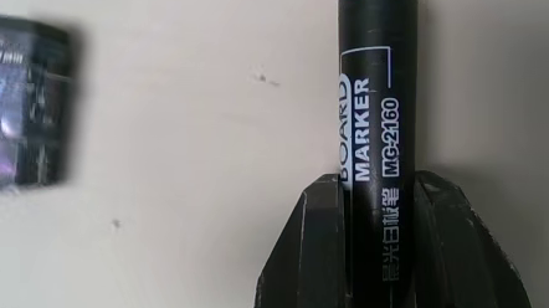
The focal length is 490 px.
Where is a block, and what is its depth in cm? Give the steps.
Pixel: (16, 101)
Opposite edges: (6, 188), (29, 20)
Apparent size = sqrt((29 - 6)^2 + (188 - 20)^2) = 170 px
Physical size: about 4.2 cm
Distance from the camera = focal length * physical size / apparent size = 490 * 4.2 / 170 = 12.1 cm
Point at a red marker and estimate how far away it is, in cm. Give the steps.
Pixel: (376, 101)
Opposite edges: (339, 180), (414, 180)
Apparent size = 414 - 339 = 75 px
Physical size: about 1.8 cm
Distance from the camera = focal length * physical size / apparent size = 490 * 1.8 / 75 = 11.8 cm
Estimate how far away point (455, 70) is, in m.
0.128
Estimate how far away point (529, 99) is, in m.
0.128
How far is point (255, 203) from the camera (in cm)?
12.9
